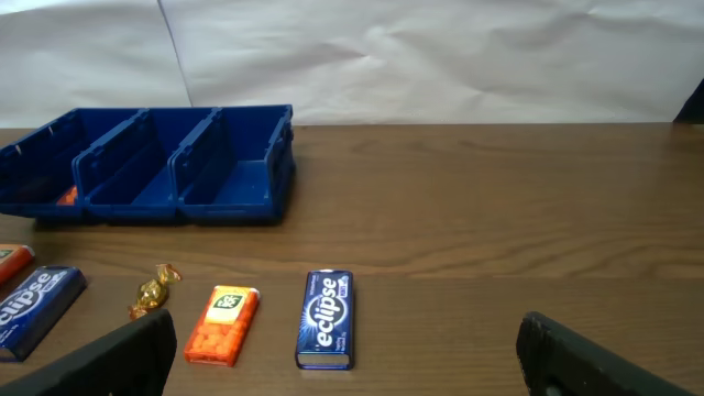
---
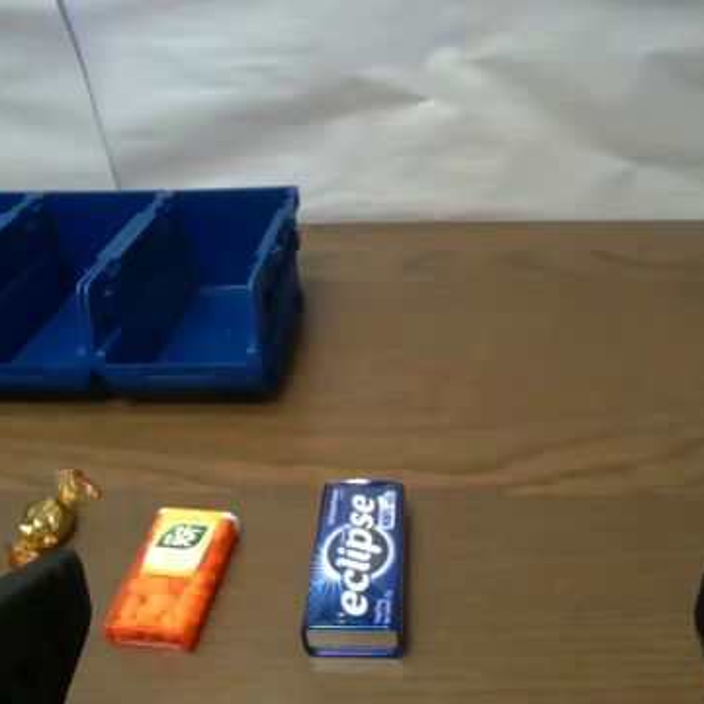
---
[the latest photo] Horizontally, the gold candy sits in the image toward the left.
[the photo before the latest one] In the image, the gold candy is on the left.
